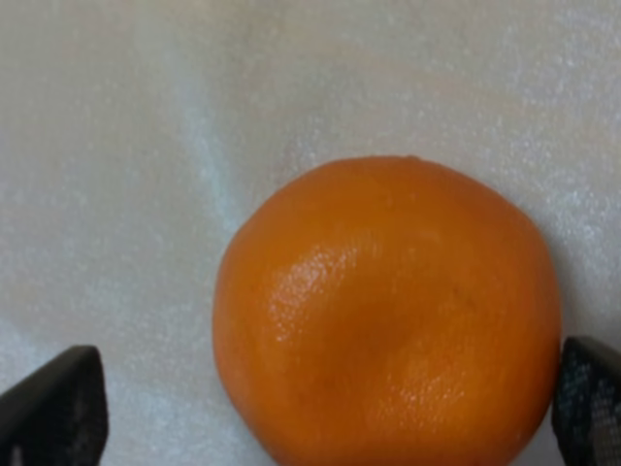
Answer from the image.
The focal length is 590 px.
### Pixel <492, 397> nearer to the lens than pixel <212, 282>?
[A] No
[B] Yes
B

### Pixel <152, 23> nearer to the lens than pixel <166, 429>?
[A] No
[B] Yes
B

### depth of pixel <22, 275>
[A] 0.094 m
[B] 0.171 m
[C] 0.312 m
[D] 0.051 m
B

### Estimate depth: pixel <190, 197>.
[A] 0.082 m
[B] 0.164 m
B

### Give the 3D distance separating pixel <152, 23> and pixel <166, 429>.
[A] 0.082 m
[B] 0.117 m
B

### Give the depth of pixel <343, 122> relative to the camera.
[A] 0.157 m
[B] 0.295 m
[C] 0.554 m
A

